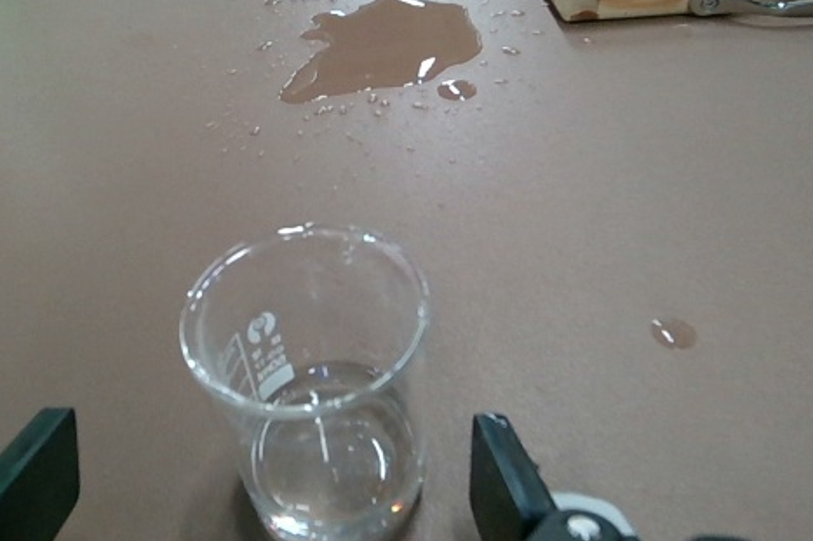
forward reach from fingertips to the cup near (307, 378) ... 2.2 centimetres
